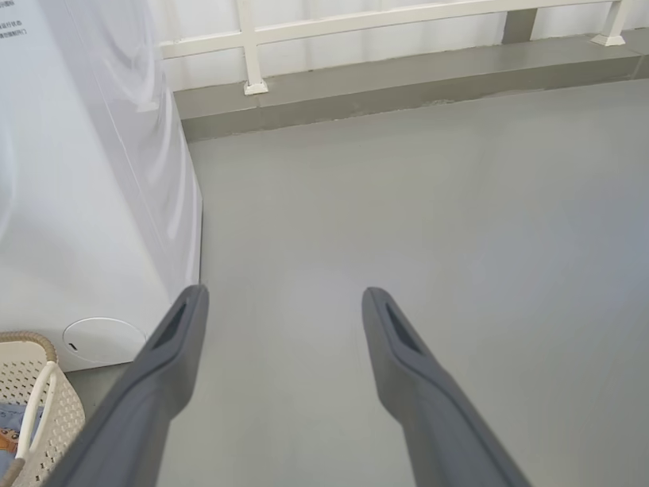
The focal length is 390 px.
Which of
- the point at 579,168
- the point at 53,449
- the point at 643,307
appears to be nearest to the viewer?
the point at 53,449

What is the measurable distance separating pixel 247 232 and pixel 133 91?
1.211ft

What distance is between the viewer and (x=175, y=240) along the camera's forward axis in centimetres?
51.8

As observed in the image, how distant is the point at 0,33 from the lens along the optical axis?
249mm

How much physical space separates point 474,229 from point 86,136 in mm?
629

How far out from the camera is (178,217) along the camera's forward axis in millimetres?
563

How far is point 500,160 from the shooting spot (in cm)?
88.5

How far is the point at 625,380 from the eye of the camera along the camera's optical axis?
1.690ft

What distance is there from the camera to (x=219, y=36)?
95.6cm

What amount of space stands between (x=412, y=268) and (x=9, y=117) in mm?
573

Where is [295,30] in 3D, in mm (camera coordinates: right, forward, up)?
(-78, 1003, 559)

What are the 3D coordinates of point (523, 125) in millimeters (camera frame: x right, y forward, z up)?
(474, 993, 285)

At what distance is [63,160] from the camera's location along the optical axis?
322mm

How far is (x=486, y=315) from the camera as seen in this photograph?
1.945 feet

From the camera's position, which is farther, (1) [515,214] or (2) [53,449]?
(1) [515,214]

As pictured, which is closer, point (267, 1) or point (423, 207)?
point (423, 207)

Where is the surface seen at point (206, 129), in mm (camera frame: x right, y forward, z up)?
(-318, 1014, 309)

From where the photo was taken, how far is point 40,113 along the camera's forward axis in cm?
29.1

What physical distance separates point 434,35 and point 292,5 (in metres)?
0.467

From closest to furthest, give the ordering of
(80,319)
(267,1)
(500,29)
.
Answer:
(80,319) → (267,1) → (500,29)

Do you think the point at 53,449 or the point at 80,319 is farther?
the point at 80,319

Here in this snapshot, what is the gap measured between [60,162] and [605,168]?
37.66 inches

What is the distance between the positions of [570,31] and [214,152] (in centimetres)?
116.6
